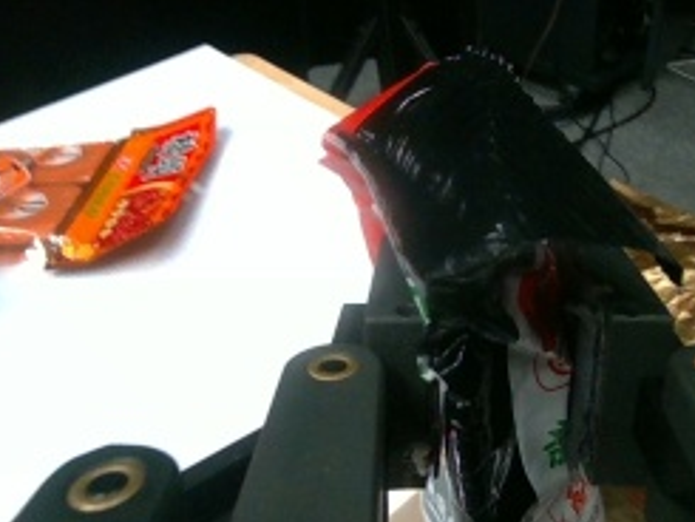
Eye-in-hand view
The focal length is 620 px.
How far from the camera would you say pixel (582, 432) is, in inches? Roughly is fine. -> 3 in.
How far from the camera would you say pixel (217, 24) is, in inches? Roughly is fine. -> 57 in.
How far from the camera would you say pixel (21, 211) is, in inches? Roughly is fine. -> 19 in.
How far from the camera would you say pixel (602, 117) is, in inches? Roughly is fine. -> 63 in.
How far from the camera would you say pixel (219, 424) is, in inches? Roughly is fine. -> 14 in.
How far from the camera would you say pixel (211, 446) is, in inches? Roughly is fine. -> 13 in.
